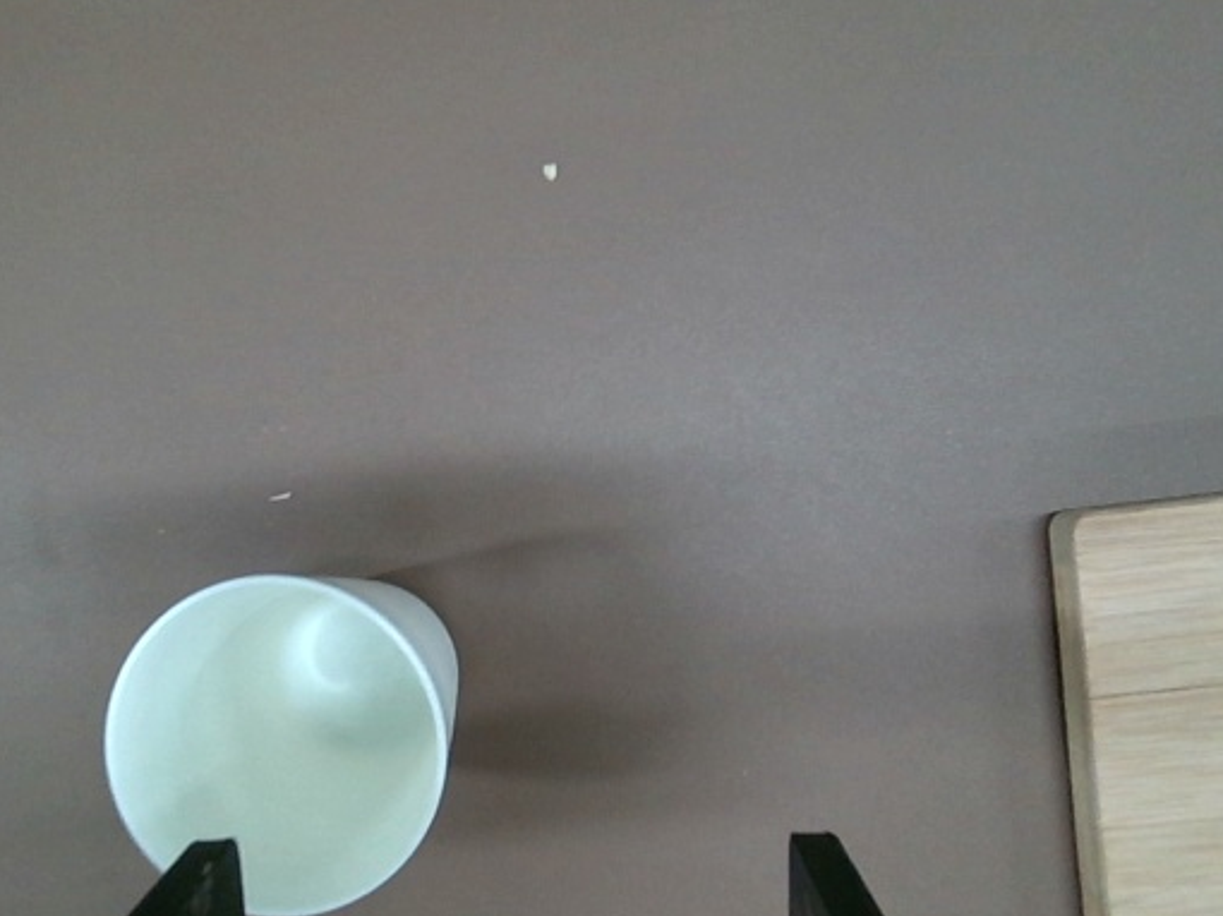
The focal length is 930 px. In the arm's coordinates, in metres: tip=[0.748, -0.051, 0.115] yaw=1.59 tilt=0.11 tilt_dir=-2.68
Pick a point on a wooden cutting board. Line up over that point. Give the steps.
Wooden cutting board: pixel (1197, 605)
Going straight down, the gripper lands at: (556, 703)
Error right in the image ≈ 0.183 m
Error up in the image ≈ 0.030 m
Image right, in the arm's axes = (cos(yaw), sin(yaw)) = (cos(1.59), sin(1.59)) = (-0.019, 1.000)
Image up, in the arm's axes = (-sin(yaw), cos(yaw)) = (-1.000, -0.019)
Move = error right × image right + error up × image up = 0.183 × (-0.019, 1.000) + 0.030 × (-1.000, -0.019) = (-0.033, 0.182) m
Goal = tip + move = (0.748, -0.051) + (-0.033, 0.182) = (0.715, 0.131) m
Length of the move = √((-0.033)² + 0.182²) = 0.185 m
Lined up to begin with (within 0.02 m)? 0.185 ≥ 0.02, so no
